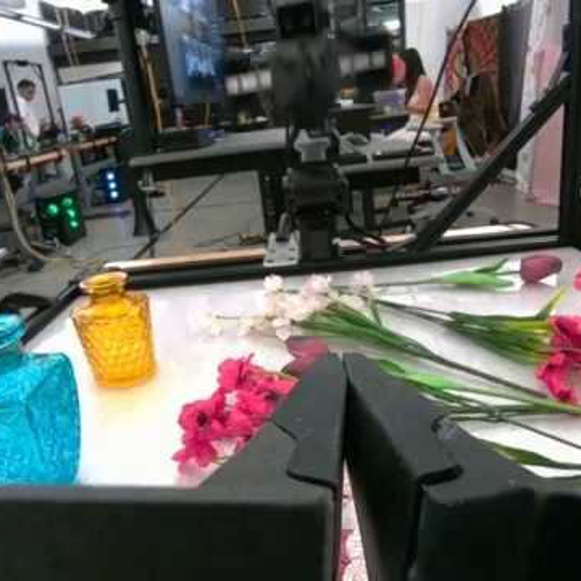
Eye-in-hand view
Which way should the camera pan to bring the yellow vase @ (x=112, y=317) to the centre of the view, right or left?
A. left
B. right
A.
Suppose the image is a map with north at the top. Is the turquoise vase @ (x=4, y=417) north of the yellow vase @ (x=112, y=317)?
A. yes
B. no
B.
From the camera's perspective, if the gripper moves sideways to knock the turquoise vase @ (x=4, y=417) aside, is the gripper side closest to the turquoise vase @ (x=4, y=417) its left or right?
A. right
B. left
B.
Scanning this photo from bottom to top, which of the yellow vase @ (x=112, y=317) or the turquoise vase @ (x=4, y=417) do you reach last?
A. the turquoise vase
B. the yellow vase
B.
